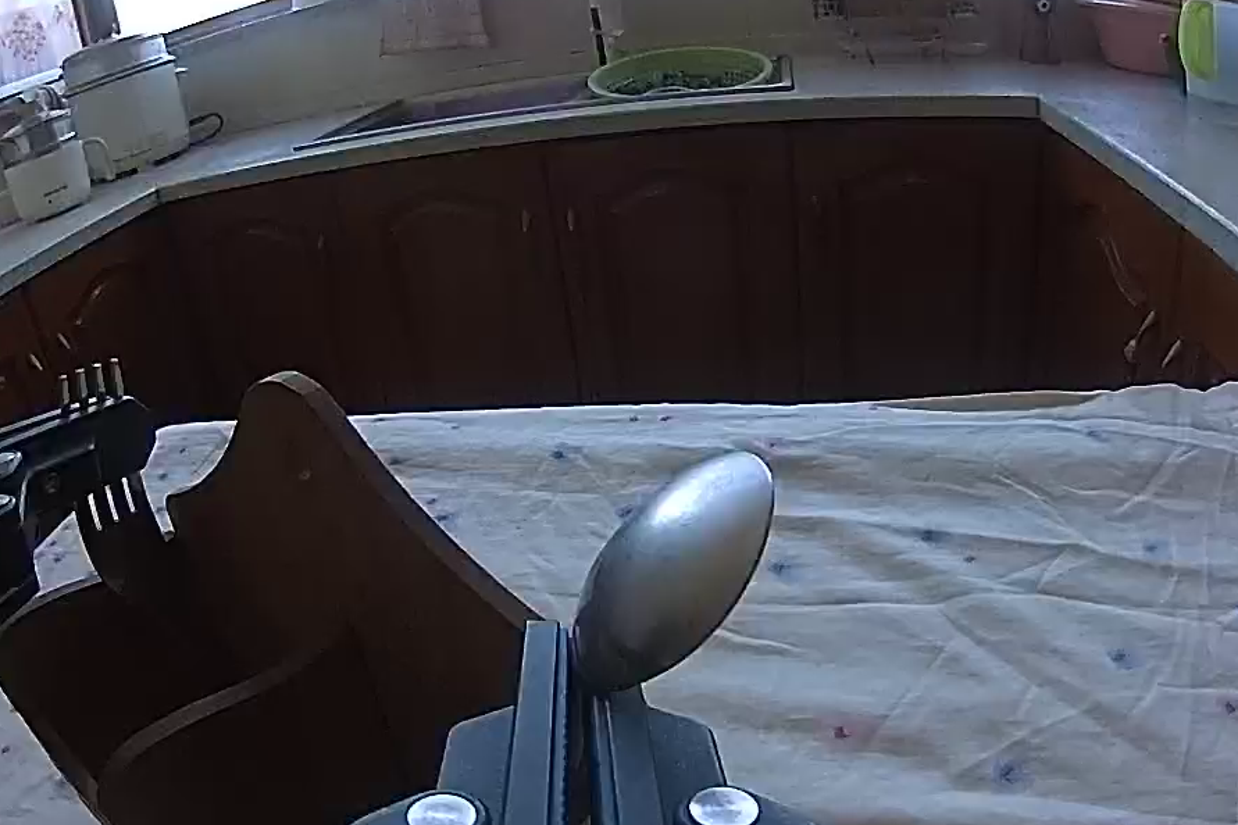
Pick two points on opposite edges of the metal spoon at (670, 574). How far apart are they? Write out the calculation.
Real size ≈ 3.8 cm
Edges: (589, 689), (755, 456)
Size in the image = sqrt((755 - 589)^2 + (689 - 456)^2) = 286 px
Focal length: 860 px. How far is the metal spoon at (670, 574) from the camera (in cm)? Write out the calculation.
Depth = focal length * real size / size in the image = 860 * 3.8 / 286 = 11.4 cm
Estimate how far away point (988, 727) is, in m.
0.26
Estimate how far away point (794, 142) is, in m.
1.10
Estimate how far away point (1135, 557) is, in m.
0.31
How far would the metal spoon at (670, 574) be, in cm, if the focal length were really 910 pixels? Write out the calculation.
Depth = focal length * real size / size in the image = 910 * 3.8 / 286 = 12.1 cm
